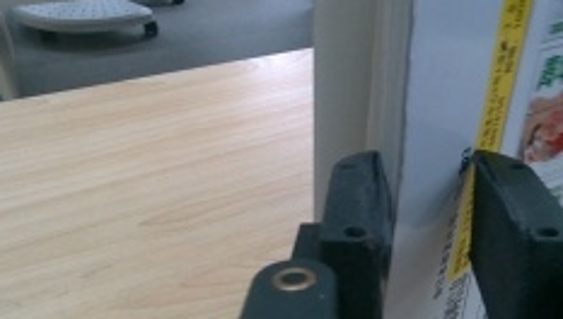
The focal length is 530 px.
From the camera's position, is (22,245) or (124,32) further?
(124,32)

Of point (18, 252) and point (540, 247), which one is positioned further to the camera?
point (18, 252)

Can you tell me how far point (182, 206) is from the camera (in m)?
0.328

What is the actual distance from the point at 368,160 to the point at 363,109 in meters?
0.011

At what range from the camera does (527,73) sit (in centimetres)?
9.3

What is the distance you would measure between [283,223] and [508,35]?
236 mm

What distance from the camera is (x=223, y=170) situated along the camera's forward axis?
0.357m

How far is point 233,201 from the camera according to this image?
33.1 centimetres

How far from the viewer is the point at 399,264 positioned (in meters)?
0.101

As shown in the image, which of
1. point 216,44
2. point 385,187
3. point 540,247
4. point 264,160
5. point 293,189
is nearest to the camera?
point 540,247

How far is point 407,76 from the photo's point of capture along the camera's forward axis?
8.5cm

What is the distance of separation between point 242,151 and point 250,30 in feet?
5.407

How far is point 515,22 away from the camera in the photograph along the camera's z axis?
8.7 centimetres

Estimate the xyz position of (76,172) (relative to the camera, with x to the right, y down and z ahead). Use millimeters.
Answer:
(-127, 9, 358)

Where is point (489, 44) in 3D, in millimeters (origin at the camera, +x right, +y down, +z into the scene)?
(36, -20, 87)

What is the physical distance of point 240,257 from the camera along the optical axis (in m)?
0.292

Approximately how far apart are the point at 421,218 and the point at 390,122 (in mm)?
20

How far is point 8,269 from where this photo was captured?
11.54 inches

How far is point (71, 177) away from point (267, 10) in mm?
1847

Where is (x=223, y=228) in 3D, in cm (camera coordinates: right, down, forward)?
(-3.2, 4.0, 31.1)

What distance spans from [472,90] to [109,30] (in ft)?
6.551

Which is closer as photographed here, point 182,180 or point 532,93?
point 532,93

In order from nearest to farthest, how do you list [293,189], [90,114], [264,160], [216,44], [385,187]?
1. [385,187]
2. [293,189]
3. [264,160]
4. [90,114]
5. [216,44]
